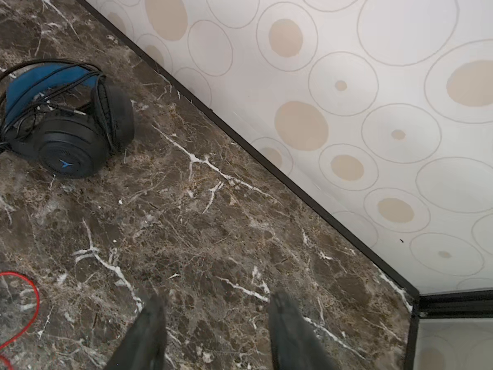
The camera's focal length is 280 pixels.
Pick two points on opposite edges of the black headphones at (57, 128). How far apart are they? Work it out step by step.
True span ≈ 18.4 cm
Edges: (50, 171), (69, 60)
Apparent span = √((69 - 50)² + (171 - 60)²) = 113 px
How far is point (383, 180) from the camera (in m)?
0.486
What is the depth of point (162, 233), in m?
0.441
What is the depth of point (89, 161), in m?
0.389
